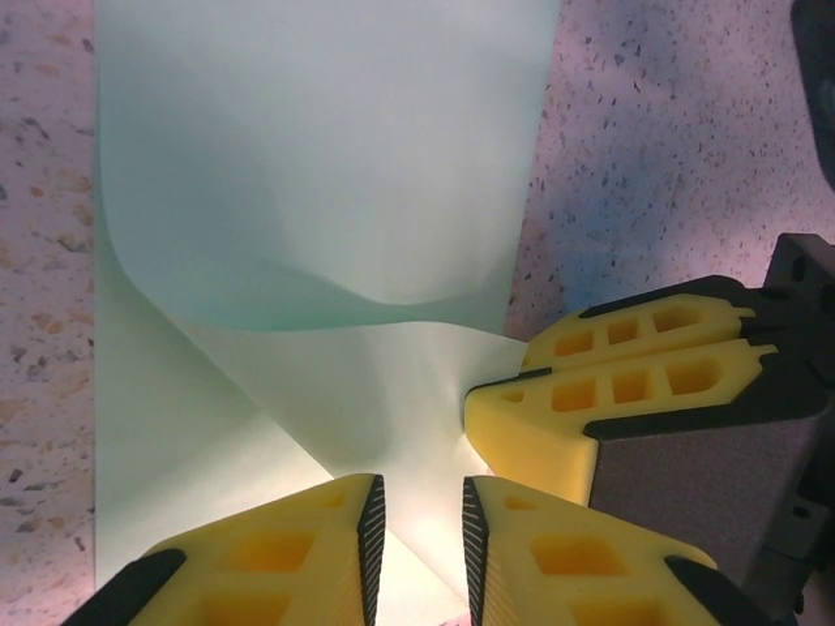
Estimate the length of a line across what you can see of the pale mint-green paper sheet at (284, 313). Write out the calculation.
Physical size ≈ 9.6 cm
Edges: (97, 313), (504, 313)
Size in the image = 504 - 97 = 407 px
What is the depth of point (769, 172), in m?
0.219
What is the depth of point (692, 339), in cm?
11.0
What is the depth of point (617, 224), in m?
0.164
